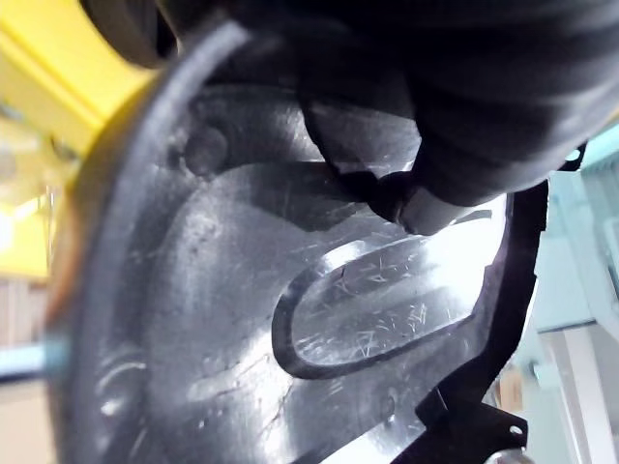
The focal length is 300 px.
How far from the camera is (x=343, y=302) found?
13.6 cm

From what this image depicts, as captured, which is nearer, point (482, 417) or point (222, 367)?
point (222, 367)

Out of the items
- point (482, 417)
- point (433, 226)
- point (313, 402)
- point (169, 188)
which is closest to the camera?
point (169, 188)

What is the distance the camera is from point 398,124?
0.357 ft

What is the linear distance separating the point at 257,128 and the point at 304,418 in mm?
117

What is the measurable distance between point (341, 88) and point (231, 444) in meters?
0.125

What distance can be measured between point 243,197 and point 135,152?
4.6 cm

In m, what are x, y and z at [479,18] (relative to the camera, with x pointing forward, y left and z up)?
(0.043, -0.023, 0.033)

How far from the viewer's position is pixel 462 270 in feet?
0.616

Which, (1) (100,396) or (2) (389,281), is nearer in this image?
(1) (100,396)

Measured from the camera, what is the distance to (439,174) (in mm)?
80

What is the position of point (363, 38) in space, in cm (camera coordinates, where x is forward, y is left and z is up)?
(6.5, -1.0, 4.5)

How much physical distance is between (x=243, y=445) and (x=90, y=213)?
99 mm

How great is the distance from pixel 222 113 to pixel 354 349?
114 millimetres

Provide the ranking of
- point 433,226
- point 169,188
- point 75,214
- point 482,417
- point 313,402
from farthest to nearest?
point 482,417 > point 313,402 > point 433,226 > point 169,188 > point 75,214

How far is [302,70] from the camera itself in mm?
79

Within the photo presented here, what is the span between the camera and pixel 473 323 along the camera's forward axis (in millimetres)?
207

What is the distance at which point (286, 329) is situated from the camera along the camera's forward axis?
120 mm

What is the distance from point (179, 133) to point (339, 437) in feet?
0.476

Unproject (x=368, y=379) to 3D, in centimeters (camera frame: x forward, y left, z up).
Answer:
(15.3, -2.6, -6.6)

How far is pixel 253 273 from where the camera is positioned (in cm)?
10.7

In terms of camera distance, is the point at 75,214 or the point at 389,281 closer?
the point at 75,214

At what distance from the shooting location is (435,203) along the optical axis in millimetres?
92
